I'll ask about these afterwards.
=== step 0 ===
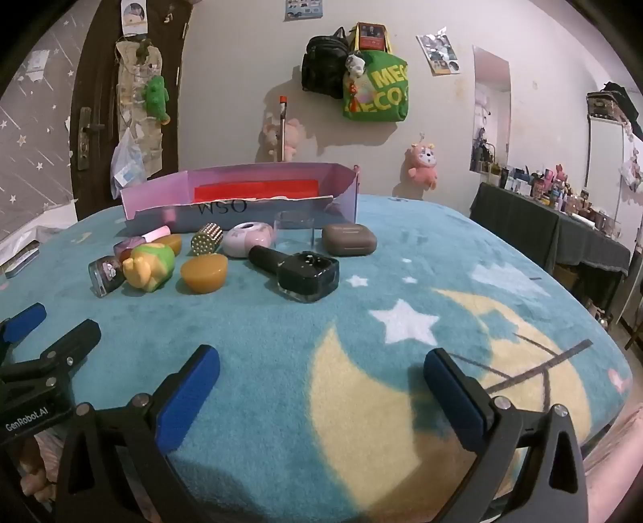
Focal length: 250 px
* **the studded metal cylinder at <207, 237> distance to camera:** 21.0 centimeters.
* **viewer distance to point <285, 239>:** 23.7 centimeters.
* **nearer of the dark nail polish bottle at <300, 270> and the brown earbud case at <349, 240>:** The dark nail polish bottle.
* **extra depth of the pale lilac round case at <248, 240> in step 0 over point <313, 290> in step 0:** 4.8 centimeters.
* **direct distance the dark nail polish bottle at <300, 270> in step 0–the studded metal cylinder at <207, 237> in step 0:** 11.1 centimeters.
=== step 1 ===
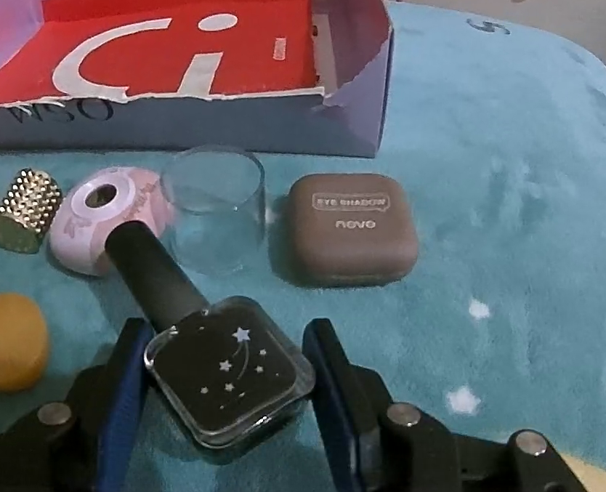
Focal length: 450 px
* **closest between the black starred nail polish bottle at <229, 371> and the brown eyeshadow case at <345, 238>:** The black starred nail polish bottle.
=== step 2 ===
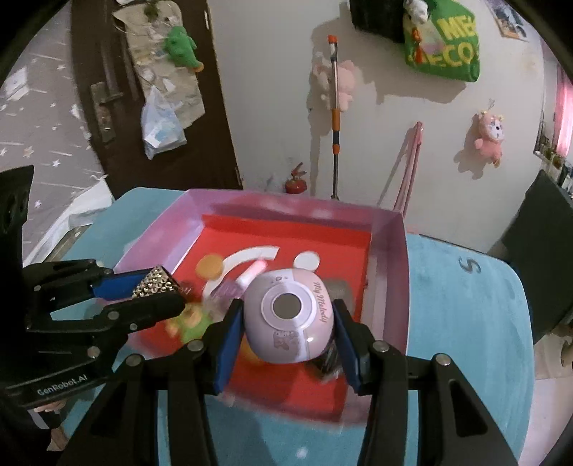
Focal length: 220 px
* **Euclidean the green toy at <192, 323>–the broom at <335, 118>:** 92.4 centimeters.
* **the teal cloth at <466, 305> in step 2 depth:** 20.6 centimeters.
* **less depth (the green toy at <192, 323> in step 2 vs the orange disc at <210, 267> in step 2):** The green toy.
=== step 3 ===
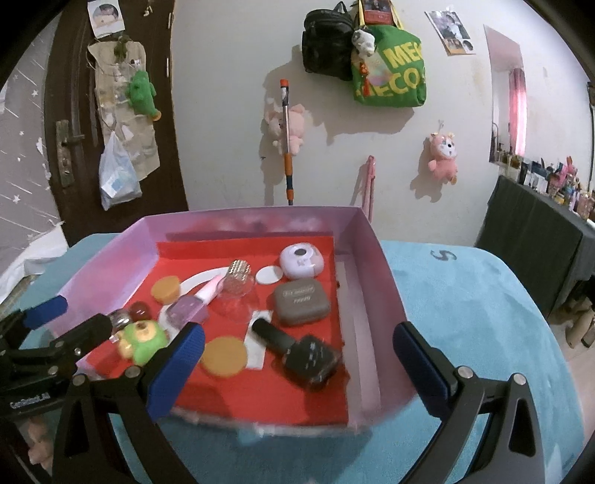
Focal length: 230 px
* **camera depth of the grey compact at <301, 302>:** 20.1 centimeters.
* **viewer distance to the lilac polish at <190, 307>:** 19.7 centimeters.
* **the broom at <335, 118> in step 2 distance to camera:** 80.5 centimeters.
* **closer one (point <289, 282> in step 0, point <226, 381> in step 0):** Point <226, 381> in step 0.
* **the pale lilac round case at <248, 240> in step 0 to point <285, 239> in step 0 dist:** 4.4 centimeters.
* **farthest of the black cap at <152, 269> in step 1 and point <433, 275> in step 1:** Point <433, 275> in step 1.
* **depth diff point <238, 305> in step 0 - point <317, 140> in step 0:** -101.3 centimeters.
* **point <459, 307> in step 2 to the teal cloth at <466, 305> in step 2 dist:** 1.4 centimeters.
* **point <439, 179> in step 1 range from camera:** 20.9 centimeters.
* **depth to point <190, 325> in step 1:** 10.7 centimeters.
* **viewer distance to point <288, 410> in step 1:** 9.8 centimeters.
